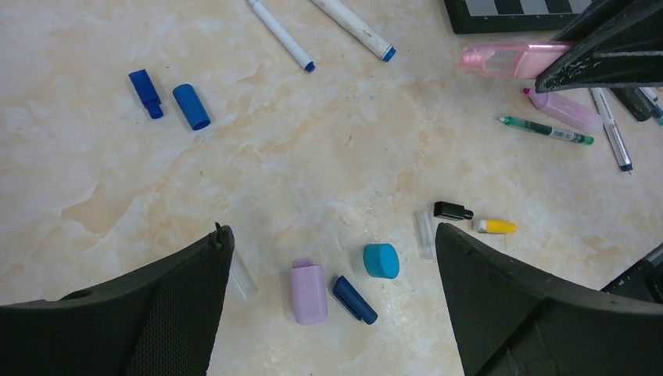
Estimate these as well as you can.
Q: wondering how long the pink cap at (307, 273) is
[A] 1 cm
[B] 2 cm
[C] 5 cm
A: [C] 5 cm
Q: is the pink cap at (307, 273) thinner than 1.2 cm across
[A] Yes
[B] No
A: [B] No
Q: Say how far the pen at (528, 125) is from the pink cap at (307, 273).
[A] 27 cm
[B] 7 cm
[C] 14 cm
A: [A] 27 cm
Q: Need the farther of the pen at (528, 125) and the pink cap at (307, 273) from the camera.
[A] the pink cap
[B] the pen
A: [B] the pen
